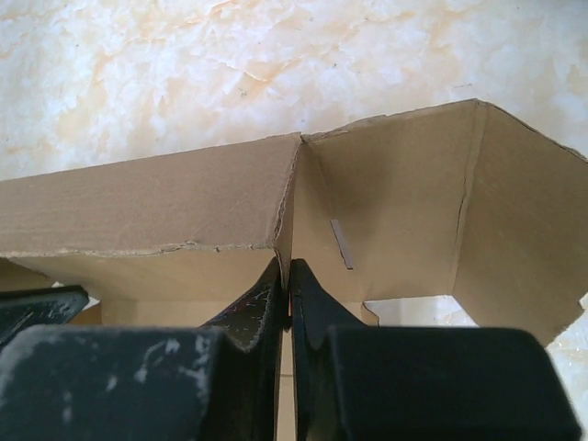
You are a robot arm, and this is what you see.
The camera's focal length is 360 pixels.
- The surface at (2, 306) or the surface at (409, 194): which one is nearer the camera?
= surface at (409, 194)
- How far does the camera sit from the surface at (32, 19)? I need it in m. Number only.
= 0.437
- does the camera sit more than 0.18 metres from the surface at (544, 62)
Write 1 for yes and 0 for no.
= 1
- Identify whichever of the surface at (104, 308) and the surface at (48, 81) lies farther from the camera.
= surface at (48, 81)
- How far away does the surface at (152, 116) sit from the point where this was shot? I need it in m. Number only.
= 0.365
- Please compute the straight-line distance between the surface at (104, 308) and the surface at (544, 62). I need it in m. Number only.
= 0.423
